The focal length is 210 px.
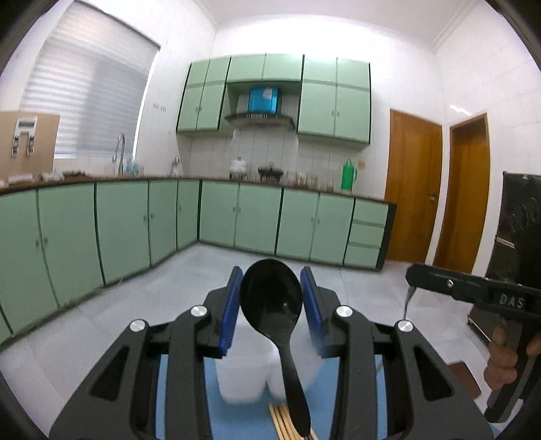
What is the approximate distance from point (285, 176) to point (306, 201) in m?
0.472

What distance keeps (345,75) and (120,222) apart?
2579mm

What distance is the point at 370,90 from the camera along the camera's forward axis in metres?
1.782

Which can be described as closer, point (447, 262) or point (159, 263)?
point (159, 263)

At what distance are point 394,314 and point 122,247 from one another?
81.85 inches

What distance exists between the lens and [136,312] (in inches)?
38.67

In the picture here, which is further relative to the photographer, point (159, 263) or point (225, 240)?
point (225, 240)

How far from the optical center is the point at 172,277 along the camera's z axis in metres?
1.510

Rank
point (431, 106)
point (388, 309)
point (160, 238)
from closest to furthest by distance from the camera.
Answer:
point (388, 309) → point (160, 238) → point (431, 106)

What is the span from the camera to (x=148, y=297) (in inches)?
46.03

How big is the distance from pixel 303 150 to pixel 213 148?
1.254 m

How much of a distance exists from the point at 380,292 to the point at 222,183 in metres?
1.948

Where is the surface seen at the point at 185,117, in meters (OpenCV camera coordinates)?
(-1.128, -1.364, 2.290)

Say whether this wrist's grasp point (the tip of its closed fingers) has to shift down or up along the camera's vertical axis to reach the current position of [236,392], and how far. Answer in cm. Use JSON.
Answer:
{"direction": "down", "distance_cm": 19.7}

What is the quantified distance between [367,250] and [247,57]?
2.688m

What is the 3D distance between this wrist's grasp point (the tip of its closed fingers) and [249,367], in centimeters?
14.2

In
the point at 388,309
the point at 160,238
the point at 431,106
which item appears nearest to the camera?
the point at 388,309

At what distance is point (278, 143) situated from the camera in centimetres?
255.7

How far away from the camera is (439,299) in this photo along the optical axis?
4.595 feet

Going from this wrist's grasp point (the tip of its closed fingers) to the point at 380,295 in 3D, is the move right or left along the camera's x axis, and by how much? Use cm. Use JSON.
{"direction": "right", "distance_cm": 95.0}

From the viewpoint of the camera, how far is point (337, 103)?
1891mm

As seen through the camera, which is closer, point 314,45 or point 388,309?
point 388,309

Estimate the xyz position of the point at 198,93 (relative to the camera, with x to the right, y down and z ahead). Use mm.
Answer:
(-941, -1664, 2193)

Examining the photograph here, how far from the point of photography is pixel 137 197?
1.315 metres

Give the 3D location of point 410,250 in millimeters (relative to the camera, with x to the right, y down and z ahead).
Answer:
(1942, 400, 2417)

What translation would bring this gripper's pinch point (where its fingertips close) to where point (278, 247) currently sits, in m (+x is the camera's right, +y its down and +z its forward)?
(0.067, 0.230, 2.079)

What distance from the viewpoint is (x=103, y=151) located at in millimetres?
1349
